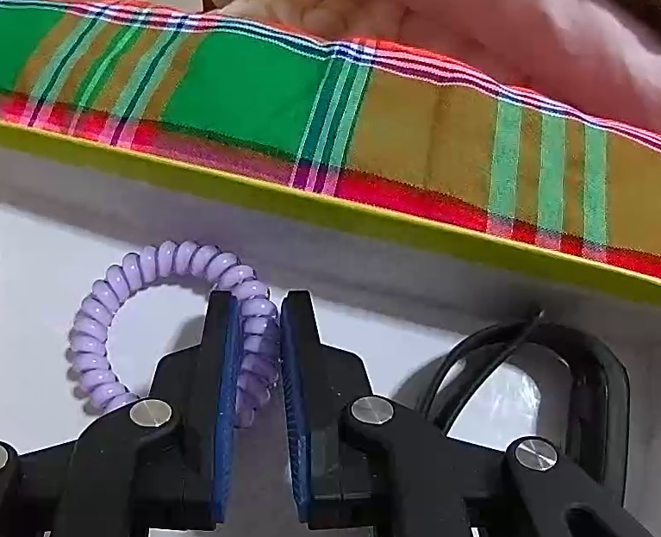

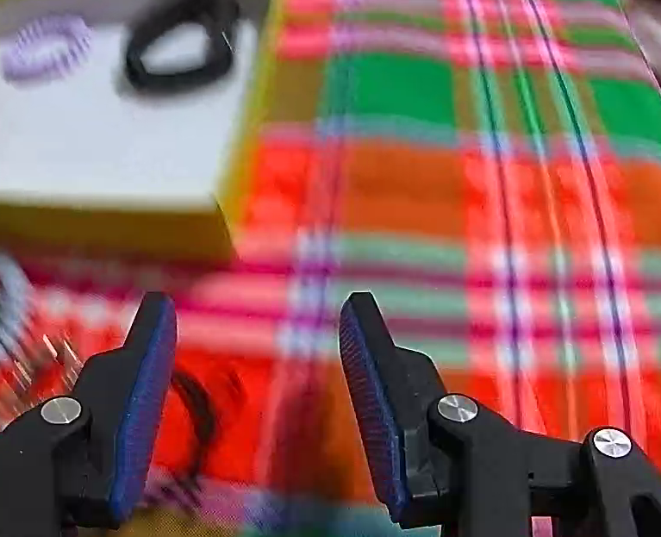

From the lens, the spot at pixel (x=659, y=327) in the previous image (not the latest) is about 4.6 in away.
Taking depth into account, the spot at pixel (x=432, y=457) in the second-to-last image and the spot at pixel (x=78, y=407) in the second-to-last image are 3.6 in apart.
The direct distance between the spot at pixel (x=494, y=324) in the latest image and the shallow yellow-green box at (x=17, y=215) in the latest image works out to 6.3 in.
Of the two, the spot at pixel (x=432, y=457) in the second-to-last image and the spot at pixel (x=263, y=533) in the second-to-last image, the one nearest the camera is the spot at pixel (x=432, y=457) in the second-to-last image.
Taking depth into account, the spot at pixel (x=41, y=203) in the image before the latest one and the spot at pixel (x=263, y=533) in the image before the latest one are 4.4 in apart.
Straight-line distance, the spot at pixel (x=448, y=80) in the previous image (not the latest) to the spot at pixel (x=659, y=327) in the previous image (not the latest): 4.1 in.
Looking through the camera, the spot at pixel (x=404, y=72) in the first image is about 6.6 in away.
